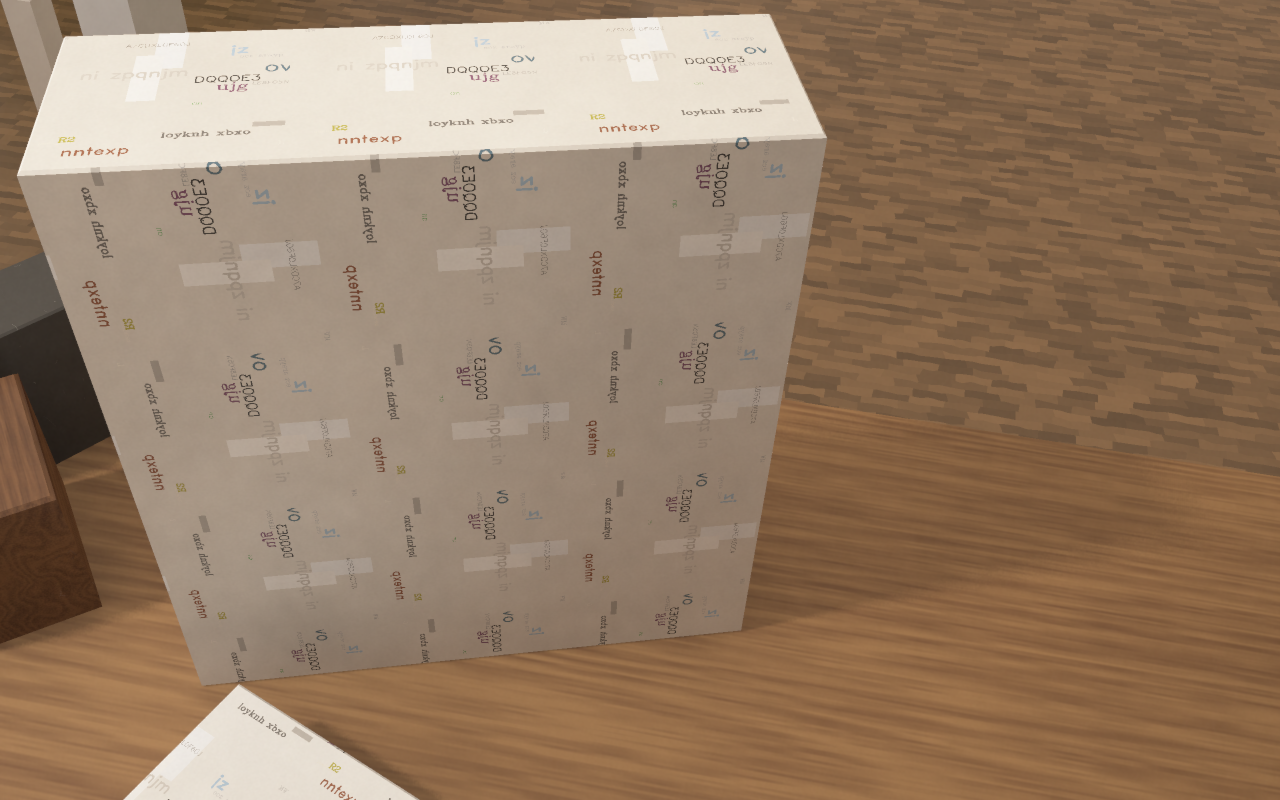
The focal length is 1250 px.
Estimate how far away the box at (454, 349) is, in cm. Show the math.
True size: about 18.4 cm
Edges: (84, 362), (791, 339)
Size in the image = sqrt((791 - 84)^2 + (362 - 339)^2) = 707 px
Depth = focal length * true size / size in the image = 1250 * 18.4 / 707 = 32.5 cm
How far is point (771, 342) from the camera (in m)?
0.35
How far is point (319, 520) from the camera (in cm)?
36.9
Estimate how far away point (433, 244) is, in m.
0.30
